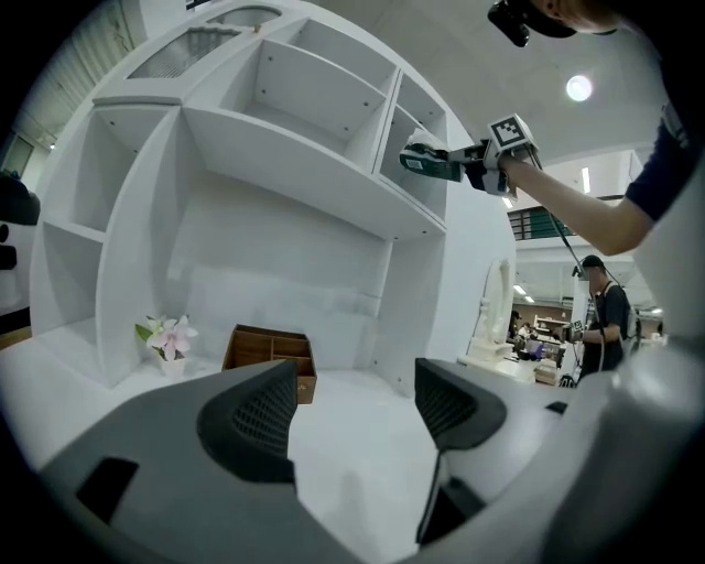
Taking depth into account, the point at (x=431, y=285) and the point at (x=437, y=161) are 329 mm apart.
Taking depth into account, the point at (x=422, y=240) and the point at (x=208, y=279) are 656 mm apart.
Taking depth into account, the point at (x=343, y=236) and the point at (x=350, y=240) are 33 mm apart.
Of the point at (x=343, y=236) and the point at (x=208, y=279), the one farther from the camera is the point at (x=343, y=236).
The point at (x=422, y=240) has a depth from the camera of 524 mm.
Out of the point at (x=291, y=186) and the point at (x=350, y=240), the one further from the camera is the point at (x=350, y=240).
